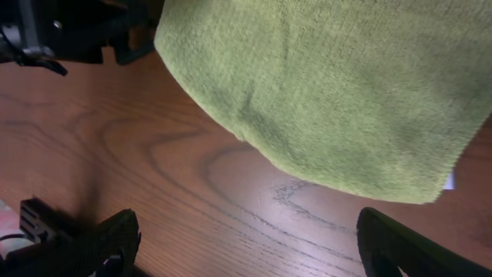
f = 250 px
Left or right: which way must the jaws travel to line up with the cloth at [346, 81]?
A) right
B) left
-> A
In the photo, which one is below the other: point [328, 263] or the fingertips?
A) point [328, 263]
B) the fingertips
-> A
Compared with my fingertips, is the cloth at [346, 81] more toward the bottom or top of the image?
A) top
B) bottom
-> A
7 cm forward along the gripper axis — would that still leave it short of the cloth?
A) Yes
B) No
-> A
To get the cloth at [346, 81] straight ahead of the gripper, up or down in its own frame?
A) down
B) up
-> B
